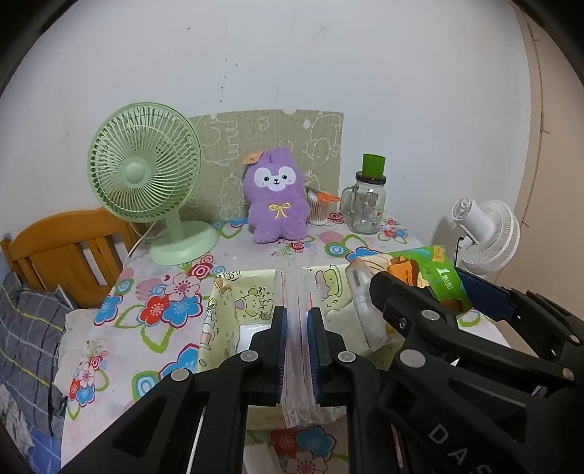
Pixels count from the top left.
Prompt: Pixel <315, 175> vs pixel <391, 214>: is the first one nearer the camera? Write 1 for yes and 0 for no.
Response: 1

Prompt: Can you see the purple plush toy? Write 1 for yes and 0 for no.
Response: 1

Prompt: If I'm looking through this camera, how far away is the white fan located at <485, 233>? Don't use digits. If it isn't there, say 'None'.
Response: five hundred fifty millimetres

